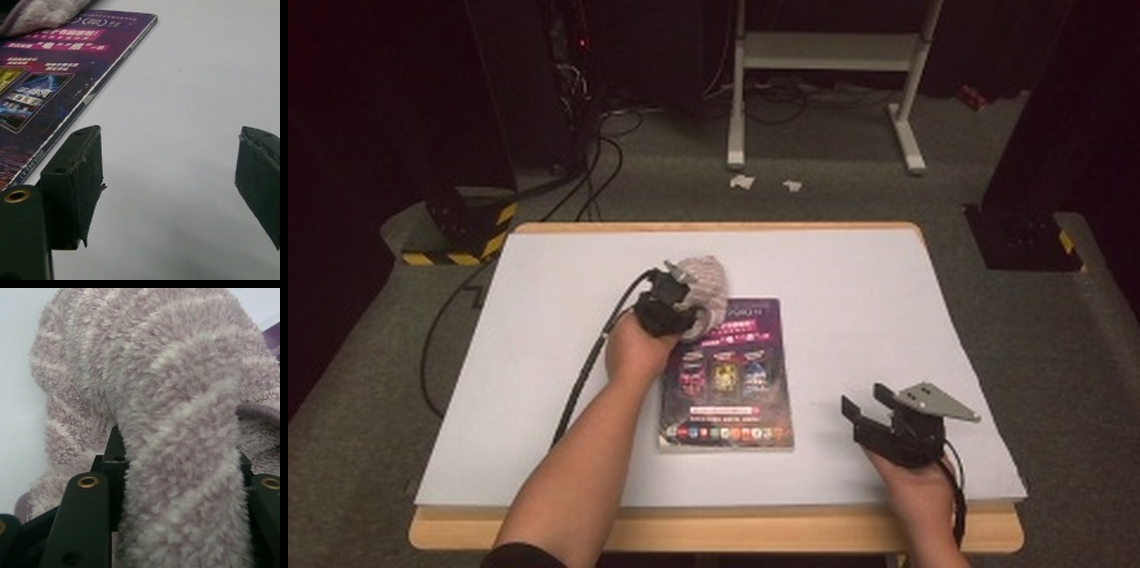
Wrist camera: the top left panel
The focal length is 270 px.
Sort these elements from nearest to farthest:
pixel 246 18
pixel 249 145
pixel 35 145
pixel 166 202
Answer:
pixel 249 145
pixel 166 202
pixel 35 145
pixel 246 18

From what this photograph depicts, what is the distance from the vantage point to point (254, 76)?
8.08 inches

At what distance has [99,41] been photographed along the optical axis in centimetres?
25.7

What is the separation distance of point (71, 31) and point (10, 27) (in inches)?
2.42

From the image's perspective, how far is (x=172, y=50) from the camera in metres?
0.244

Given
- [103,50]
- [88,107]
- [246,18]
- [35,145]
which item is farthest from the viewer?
[246,18]

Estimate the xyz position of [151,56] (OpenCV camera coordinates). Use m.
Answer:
(0.011, -0.075, 0.241)

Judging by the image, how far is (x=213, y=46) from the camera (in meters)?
0.240

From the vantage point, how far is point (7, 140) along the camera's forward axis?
180mm

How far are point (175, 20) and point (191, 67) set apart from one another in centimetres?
9.2

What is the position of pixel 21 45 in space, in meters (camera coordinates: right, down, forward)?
(-0.118, -0.095, 0.271)

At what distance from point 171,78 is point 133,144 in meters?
0.074

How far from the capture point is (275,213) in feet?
0.254

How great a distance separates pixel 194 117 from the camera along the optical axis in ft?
0.599

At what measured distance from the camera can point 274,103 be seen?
18.3 cm

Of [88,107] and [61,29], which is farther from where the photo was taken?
[61,29]

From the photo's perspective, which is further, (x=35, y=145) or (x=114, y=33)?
(x=114, y=33)

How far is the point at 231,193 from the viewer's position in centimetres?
14.1

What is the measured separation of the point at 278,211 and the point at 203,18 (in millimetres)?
256

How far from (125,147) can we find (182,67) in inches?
3.76

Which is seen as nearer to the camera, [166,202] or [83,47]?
[166,202]

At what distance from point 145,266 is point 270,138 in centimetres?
7.9

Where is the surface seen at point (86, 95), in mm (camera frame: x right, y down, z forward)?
(-40, -33, 202)
